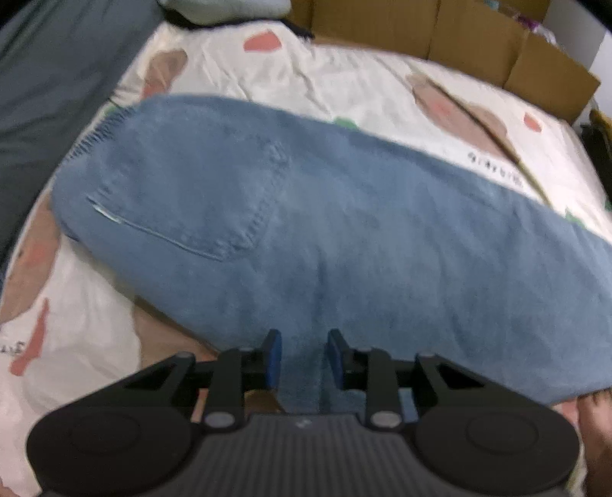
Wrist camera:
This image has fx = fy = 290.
[request] which is deeper the surface at (269, 76) or the jeans at (325, 229)
[reply] surface at (269, 76)
[request] i need the depth for the surface at (522, 274)
(in meters) No need to be exact. Digits only.
[reply] 0.18
[request] Checking: how far is the surface at (91, 184) from my camera right now? (in meters) No need to be exact. Digits only.
[reply] 0.18
[request] What depth would a depth sensor at the camera report for the surface at (420, 168)? (in meters) No need to be exact. Digits only.
[reply] 0.23
[request] Where along the depth axis is the surface at (373, 64), counting from the camera? (in meters) No need to be exact. Digits only.
[reply] 0.35
[request] Out of the surface at (189, 252) and the surface at (303, 439), which is closer in?
[reply] surface at (303, 439)
